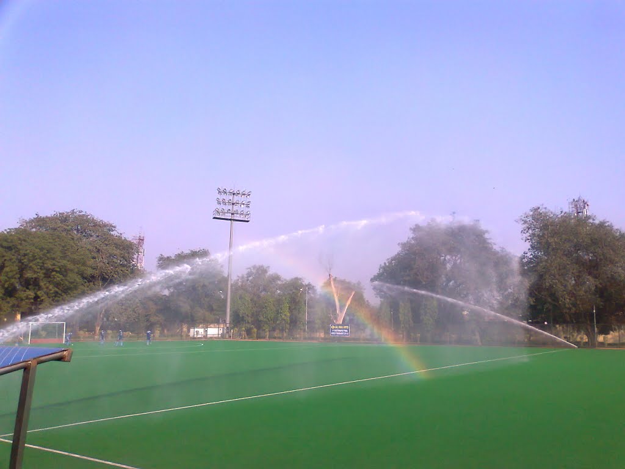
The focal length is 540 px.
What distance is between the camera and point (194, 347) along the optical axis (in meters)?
41.2

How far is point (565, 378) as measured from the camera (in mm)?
18625

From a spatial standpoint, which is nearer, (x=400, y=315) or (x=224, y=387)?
(x=224, y=387)

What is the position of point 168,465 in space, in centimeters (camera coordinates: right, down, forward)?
(-195, 312, 737)

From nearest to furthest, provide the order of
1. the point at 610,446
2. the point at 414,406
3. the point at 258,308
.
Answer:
the point at 610,446 < the point at 414,406 < the point at 258,308

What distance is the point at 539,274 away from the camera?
50.3 m

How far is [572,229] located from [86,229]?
49339 millimetres

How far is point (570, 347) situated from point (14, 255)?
46.4 meters

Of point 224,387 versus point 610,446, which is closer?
point 610,446

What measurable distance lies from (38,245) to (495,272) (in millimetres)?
41385

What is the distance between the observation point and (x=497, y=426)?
983 centimetres

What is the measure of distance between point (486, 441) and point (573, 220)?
1807 inches

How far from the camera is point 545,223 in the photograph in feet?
164

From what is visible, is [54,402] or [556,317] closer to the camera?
[54,402]

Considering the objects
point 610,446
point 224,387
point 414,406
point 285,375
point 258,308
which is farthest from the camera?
point 258,308

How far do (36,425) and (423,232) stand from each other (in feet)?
172

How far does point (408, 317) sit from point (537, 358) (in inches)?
1176

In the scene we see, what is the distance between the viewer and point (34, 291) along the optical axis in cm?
4375

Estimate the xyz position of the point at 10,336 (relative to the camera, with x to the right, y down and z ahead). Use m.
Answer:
(-19.33, 6.51, 34.91)

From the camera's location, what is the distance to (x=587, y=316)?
163 ft

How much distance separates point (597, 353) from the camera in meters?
35.4

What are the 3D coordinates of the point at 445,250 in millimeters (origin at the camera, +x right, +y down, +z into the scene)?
(14073, 1642, 57500)

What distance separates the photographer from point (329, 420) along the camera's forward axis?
10578 millimetres
